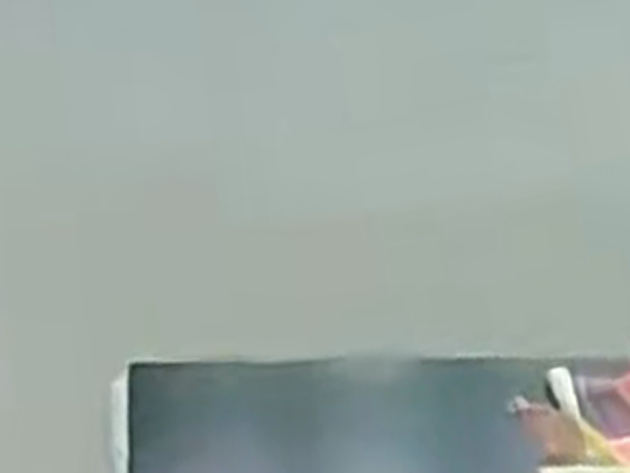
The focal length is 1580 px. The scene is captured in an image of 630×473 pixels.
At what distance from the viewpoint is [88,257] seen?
5.198 feet

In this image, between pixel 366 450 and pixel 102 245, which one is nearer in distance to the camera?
pixel 366 450

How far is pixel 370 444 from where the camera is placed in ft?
2.21

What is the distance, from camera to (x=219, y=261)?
5.166ft

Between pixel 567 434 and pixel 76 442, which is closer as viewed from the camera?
pixel 567 434

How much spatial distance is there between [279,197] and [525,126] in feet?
0.80

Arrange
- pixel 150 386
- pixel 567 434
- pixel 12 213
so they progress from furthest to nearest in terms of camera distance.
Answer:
pixel 12 213 → pixel 150 386 → pixel 567 434

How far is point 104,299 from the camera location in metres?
1.62

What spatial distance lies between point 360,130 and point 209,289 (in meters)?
0.27

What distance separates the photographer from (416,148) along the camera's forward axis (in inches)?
56.86

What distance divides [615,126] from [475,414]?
0.87 metres

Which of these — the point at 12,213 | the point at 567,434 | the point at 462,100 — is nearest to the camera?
the point at 567,434

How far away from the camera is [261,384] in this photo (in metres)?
0.70

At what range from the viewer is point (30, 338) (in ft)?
5.46

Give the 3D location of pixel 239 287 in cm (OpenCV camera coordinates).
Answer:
(-7.6, 5.1, 159.2)

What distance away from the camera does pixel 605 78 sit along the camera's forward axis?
1.45 meters

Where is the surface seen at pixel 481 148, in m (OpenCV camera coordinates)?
(0.154, -0.082, 1.455)

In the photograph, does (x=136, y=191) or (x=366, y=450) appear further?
(x=136, y=191)

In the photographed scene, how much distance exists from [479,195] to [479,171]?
39 millimetres

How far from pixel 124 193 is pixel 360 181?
0.751 feet

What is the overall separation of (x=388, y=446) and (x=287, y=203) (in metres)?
0.85

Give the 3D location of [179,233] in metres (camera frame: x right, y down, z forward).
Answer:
(-0.132, -0.003, 1.546)

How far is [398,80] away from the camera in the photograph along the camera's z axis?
135.9 centimetres
